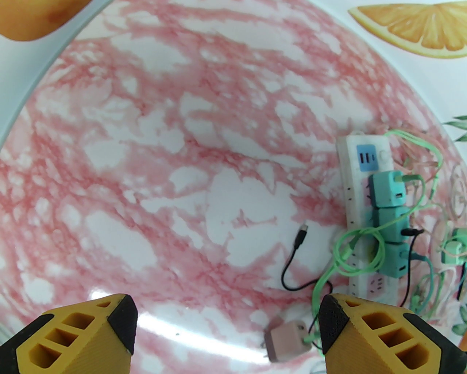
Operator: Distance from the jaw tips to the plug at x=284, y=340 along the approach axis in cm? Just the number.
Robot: 5.7
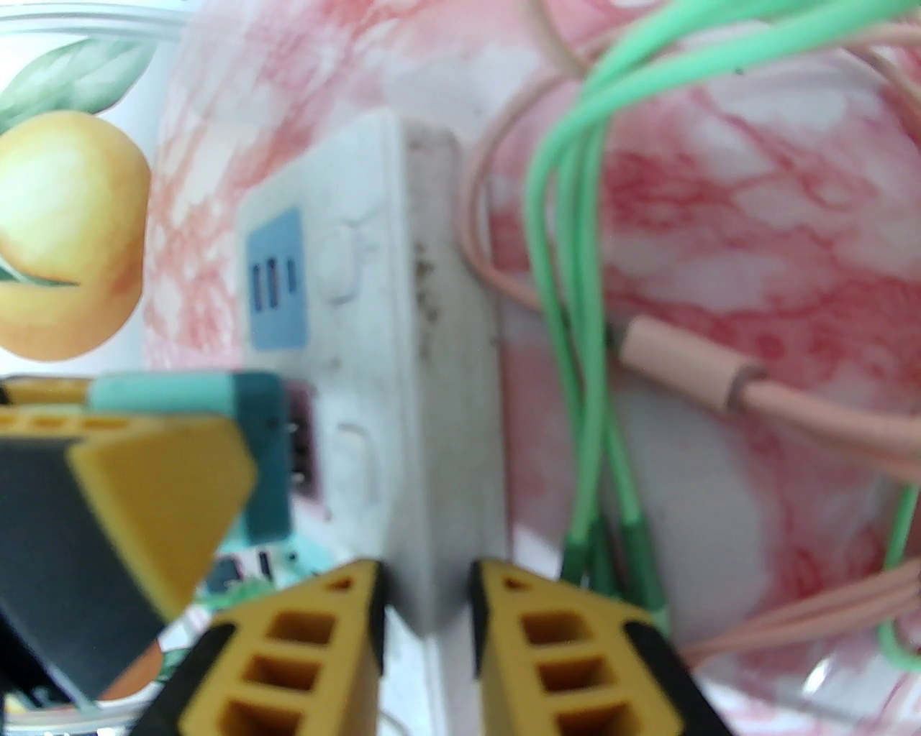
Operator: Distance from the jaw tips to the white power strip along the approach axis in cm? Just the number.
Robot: 2.6
